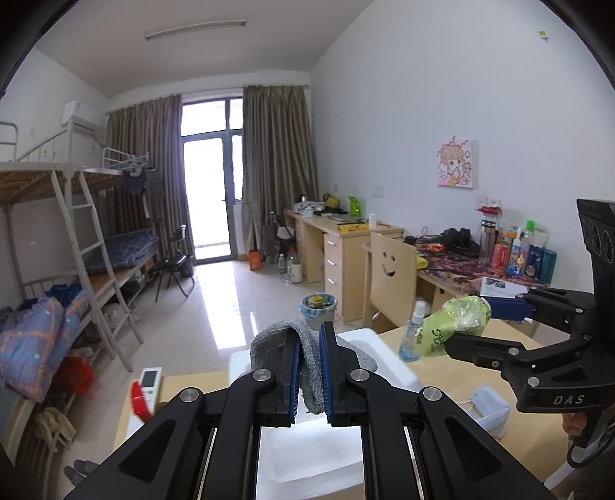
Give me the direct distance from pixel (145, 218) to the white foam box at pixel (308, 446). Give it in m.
roughly 3.66 m
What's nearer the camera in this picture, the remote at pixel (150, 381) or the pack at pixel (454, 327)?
Looks like the pack.
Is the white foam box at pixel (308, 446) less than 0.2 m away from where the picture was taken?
no
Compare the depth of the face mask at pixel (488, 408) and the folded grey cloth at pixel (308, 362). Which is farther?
The face mask is deeper.
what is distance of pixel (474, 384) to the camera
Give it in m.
About 0.33 m.
